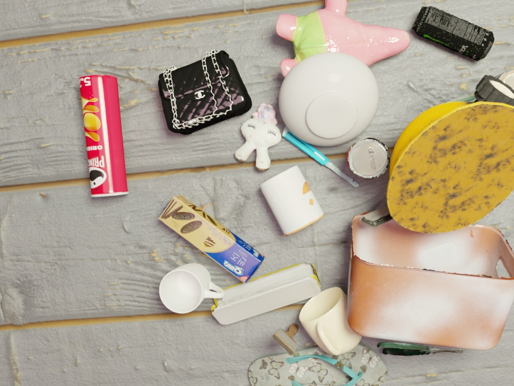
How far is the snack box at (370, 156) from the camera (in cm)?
88.1
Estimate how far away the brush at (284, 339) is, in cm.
90.9
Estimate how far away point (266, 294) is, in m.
0.922
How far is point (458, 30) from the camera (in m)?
0.855
